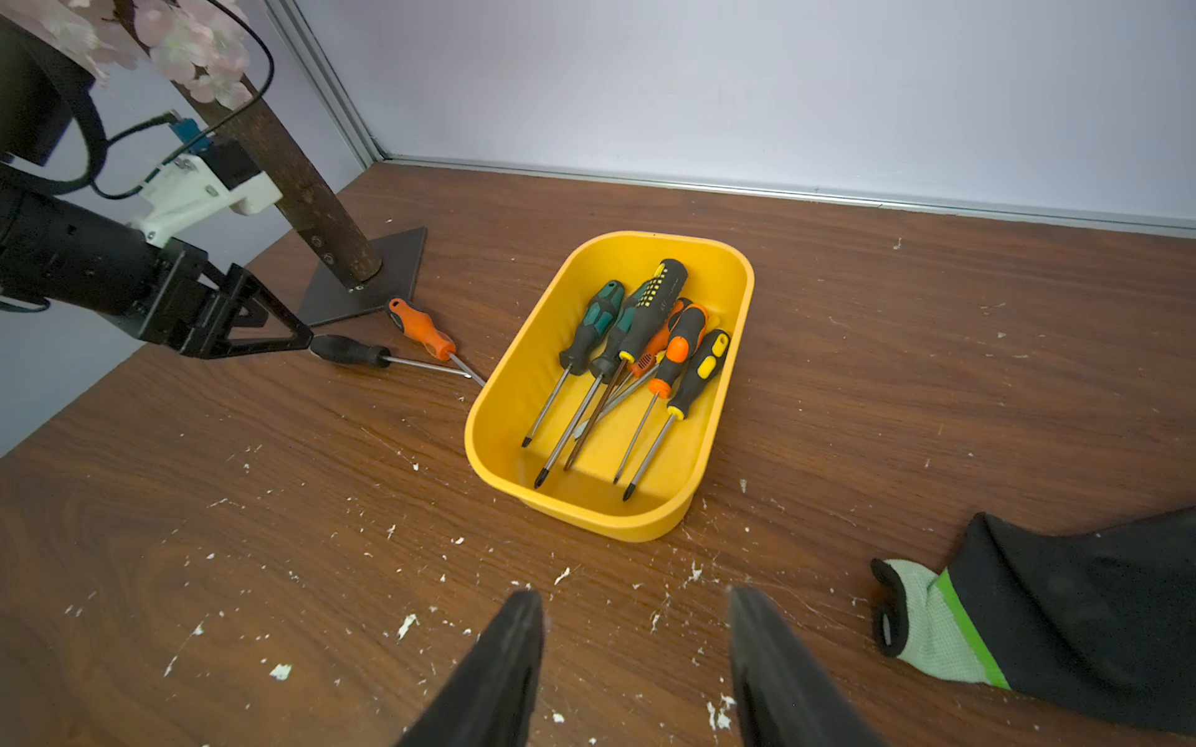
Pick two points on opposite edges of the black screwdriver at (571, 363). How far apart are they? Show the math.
True size ≈ 17.0 cm
Edges: (526, 447), (617, 280)
Apparent size = sqrt((617 - 526)^2 + (447 - 280)^2) = 190 px
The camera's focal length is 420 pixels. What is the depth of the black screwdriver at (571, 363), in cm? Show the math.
Depth = focal length * true size / apparent size = 420 * 17.0 / 190 = 37.6 cm
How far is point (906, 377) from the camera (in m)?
0.341
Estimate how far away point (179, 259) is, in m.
0.282
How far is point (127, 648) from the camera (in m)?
0.310
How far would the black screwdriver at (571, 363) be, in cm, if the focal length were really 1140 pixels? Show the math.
Depth = focal length * true size / apparent size = 1140 * 17.0 / 190 = 102.0 cm
